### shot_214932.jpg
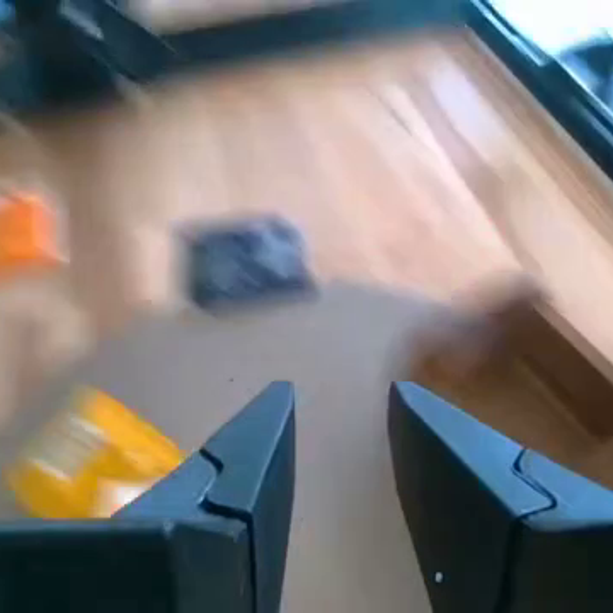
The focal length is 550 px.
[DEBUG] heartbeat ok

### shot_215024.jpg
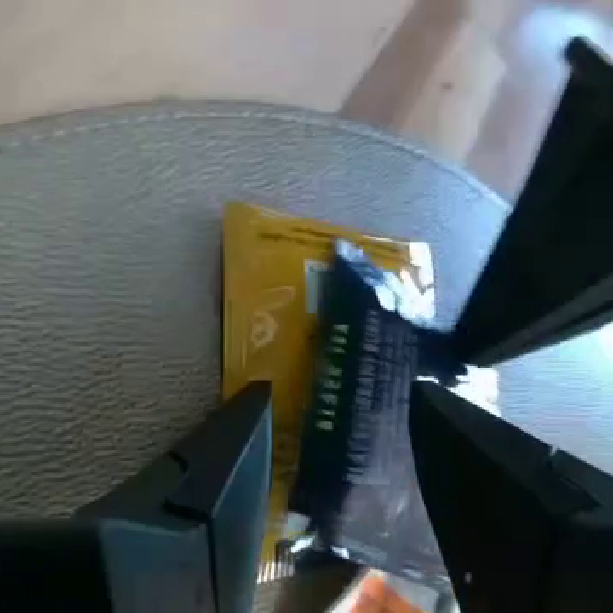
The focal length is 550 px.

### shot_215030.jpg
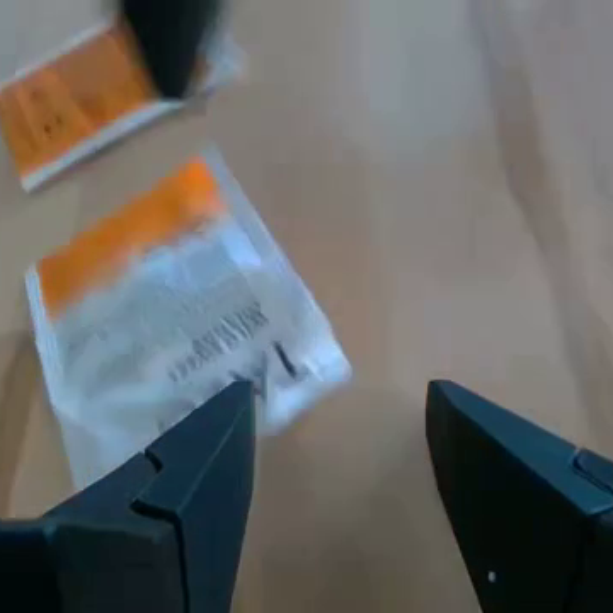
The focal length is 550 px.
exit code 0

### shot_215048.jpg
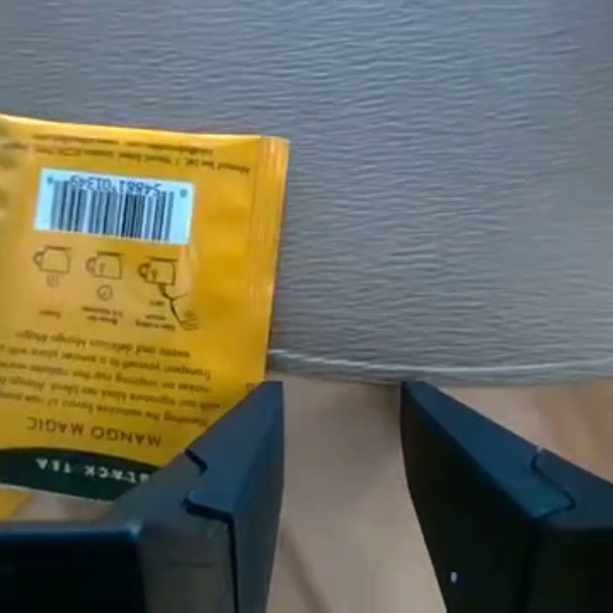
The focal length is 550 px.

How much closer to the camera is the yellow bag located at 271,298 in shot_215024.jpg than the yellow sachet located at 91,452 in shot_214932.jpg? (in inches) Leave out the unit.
6.7
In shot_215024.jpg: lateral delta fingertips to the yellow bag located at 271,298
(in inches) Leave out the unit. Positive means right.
-0.6
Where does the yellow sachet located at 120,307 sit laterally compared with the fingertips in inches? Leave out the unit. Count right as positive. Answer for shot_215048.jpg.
-1.7
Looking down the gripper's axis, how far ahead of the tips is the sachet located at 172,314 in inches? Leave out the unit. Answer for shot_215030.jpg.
1.3
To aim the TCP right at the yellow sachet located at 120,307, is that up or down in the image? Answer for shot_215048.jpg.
up
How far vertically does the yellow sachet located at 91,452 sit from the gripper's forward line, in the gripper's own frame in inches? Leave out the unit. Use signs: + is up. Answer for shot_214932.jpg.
-4.2
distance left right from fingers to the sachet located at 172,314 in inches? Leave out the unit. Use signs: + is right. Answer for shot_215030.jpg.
-1.6
